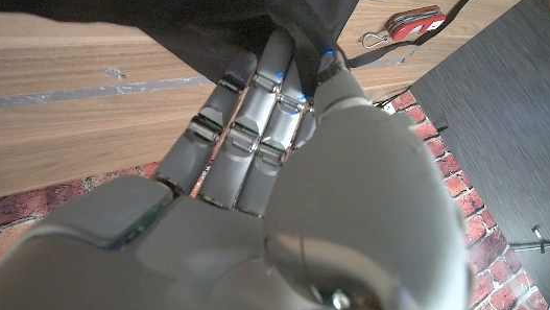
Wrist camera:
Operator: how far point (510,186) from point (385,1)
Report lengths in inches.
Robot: 71.5 inches
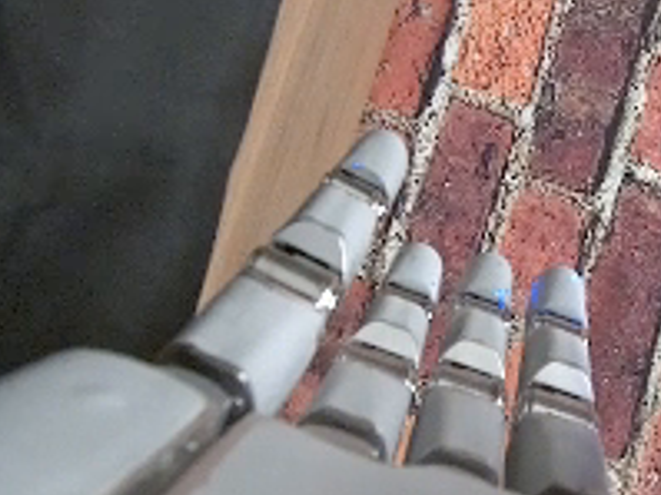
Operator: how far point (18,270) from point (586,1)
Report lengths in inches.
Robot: 17.7 inches
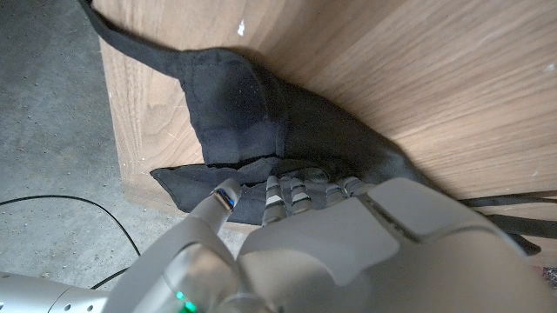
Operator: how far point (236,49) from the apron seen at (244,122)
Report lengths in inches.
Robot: 1.7 inches
